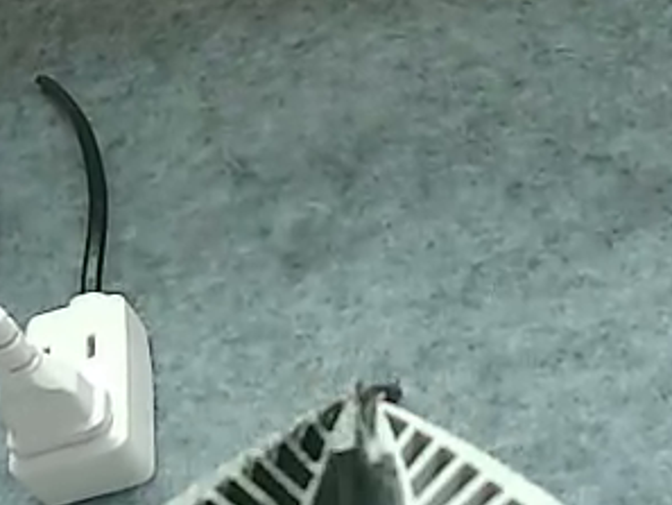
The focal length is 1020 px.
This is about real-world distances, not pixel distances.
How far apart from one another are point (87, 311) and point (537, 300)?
0.377 feet

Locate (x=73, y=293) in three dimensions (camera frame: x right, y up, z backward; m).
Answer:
(-0.076, -0.012, -0.300)

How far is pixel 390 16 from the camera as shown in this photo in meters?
0.348

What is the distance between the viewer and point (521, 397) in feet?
0.776

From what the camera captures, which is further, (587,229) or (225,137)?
(225,137)

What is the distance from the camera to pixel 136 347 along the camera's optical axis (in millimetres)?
263

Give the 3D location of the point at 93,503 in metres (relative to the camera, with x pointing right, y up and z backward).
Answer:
(-0.058, -0.061, -0.250)

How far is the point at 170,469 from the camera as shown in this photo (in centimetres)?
25.1

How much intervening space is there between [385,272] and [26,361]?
0.314 feet

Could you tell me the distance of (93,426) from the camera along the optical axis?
235 millimetres

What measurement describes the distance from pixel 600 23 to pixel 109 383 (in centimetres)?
18.5

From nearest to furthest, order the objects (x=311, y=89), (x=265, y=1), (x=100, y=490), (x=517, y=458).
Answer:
1. (x=517, y=458)
2. (x=100, y=490)
3. (x=311, y=89)
4. (x=265, y=1)

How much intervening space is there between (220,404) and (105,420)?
33 millimetres

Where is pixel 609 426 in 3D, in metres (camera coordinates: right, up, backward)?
(0.061, -0.039, -0.225)

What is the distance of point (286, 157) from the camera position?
0.315 m

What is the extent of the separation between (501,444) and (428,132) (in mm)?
110

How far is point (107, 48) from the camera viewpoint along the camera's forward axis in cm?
38.0

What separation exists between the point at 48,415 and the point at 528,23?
0.192 metres

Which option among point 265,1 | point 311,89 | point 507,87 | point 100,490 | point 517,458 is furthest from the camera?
point 265,1

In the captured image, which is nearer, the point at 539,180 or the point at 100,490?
the point at 100,490

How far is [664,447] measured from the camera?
21.8 cm

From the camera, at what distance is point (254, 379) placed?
262mm
